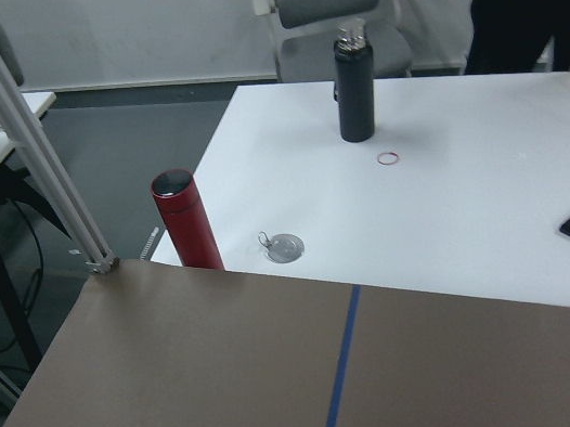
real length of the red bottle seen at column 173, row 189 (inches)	6
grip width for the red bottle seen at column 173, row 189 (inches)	2
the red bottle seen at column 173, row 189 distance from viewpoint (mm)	622
